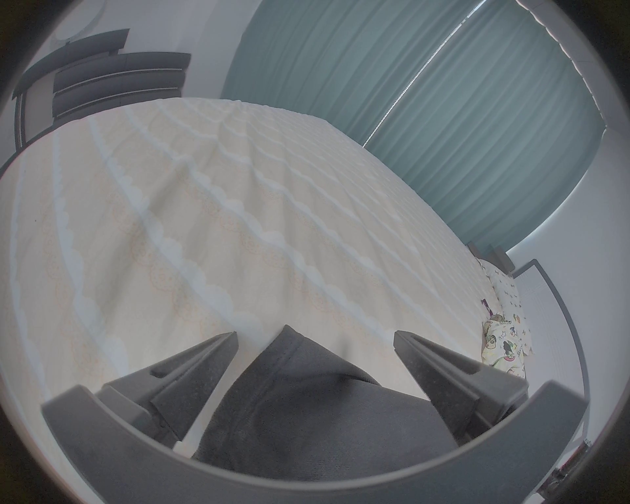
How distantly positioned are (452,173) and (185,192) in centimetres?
162.0

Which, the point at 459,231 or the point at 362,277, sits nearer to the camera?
the point at 362,277

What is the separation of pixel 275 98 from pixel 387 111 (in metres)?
1.014

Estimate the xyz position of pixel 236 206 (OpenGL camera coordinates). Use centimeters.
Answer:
(-8.1, 4.9, -16.8)

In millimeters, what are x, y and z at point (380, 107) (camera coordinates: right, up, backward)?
(509, 1094, -997)

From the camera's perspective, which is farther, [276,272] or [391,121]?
[391,121]

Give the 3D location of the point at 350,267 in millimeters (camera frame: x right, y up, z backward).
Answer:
(45, -18, -202)

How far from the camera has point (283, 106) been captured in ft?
4.112

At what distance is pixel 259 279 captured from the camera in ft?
0.449

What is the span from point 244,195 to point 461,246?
3.855 feet

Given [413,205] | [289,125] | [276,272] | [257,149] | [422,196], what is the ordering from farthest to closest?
[422,196], [413,205], [289,125], [257,149], [276,272]

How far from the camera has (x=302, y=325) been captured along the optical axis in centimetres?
13.1

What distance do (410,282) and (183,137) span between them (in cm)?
43.3

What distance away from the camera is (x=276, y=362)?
0.097 meters

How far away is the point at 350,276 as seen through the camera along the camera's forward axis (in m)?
0.194

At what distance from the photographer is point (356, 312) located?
0.548 feet

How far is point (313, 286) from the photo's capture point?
0.160 m

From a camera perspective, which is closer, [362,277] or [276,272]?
[276,272]

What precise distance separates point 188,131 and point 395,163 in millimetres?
1417

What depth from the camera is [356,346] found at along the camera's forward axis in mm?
143

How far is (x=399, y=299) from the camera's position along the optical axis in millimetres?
215

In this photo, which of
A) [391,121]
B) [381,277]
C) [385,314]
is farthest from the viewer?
[391,121]

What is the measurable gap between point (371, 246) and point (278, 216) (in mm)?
148
